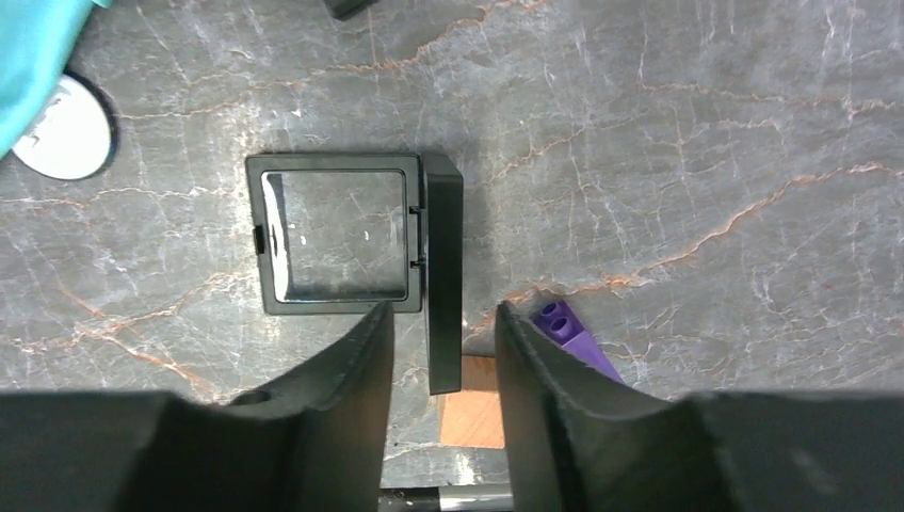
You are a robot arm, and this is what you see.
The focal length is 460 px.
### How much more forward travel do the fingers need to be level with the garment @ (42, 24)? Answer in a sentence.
Measured along the approach axis, the fingertips are short of the garment @ (42, 24) by 87 mm.

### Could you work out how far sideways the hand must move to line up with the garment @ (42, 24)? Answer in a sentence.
Measured left/right from the fingertips, the garment @ (42, 24) sits 144 mm to the left.

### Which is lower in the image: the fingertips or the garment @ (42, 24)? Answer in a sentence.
The fingertips are lower in the image.

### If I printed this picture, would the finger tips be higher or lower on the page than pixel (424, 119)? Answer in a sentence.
In the picture, the finger tips appear lower than pixel (424, 119).

